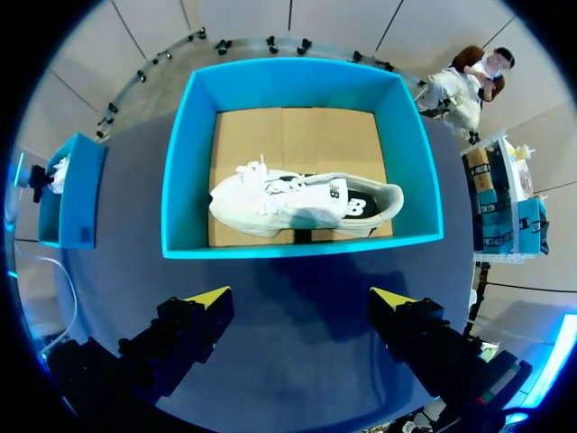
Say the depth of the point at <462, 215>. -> It's 15.0 in away.
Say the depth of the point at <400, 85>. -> It's 9.6 in away.
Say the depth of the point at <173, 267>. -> It's 12.2 in away.
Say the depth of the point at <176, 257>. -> It's 7.2 in away.
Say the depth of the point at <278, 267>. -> It's 12.9 in away.
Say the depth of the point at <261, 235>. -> It's 11.9 in away.
